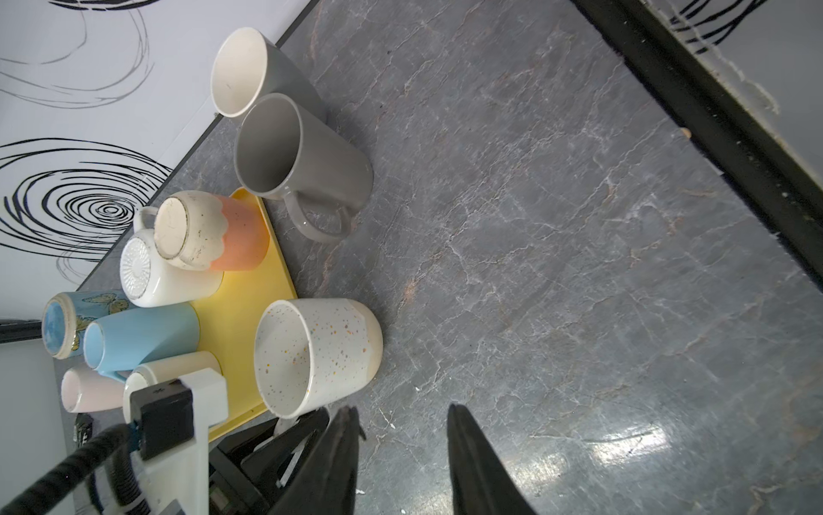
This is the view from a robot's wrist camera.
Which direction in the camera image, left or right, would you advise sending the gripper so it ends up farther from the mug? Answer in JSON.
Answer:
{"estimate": "right"}
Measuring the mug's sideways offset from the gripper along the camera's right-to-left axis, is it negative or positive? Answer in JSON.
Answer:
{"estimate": "positive"}
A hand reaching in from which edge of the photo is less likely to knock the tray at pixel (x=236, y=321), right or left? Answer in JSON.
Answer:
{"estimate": "right"}
